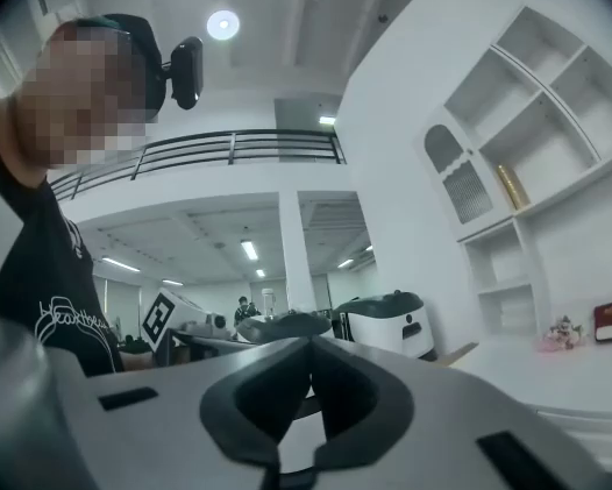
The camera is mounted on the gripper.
Need to know the nearer one: the point at (376, 129) or the point at (265, 170).
The point at (376, 129)
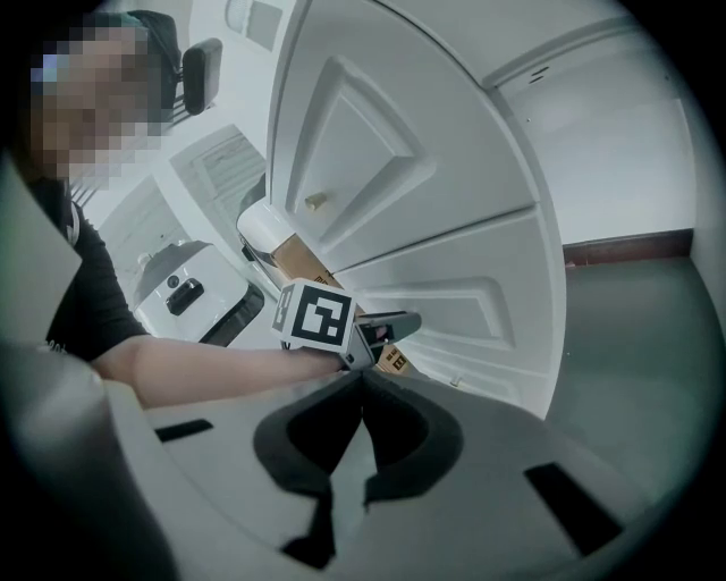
Need to know the nearer one: the point at (437, 235) or the point at (267, 340).
The point at (437, 235)
